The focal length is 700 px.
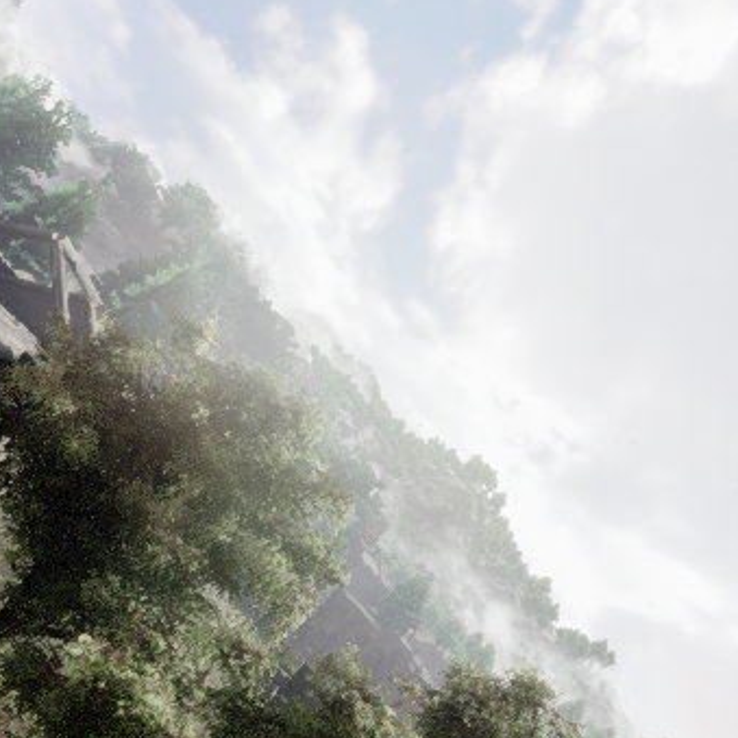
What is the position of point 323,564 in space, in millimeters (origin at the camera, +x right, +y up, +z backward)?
(-922, -4223, -15508)

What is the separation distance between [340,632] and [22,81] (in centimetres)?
4964

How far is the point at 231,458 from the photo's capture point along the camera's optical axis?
13.8 metres

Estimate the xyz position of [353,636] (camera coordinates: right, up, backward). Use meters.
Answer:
(-0.84, -18.70, -50.15)

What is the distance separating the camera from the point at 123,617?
35.9 feet

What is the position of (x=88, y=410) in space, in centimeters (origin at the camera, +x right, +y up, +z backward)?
(-486, -69, -1281)

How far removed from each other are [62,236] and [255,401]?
616 inches

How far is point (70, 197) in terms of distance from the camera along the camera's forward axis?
3497 centimetres

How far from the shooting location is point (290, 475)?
1360 centimetres

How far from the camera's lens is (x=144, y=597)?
10.9m

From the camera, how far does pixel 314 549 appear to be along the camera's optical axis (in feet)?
51.7

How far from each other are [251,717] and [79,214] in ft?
105

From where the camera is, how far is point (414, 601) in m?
76.0

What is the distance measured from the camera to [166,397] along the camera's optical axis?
1381cm

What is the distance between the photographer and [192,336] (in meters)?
16.2

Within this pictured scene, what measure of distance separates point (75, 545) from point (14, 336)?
341 inches
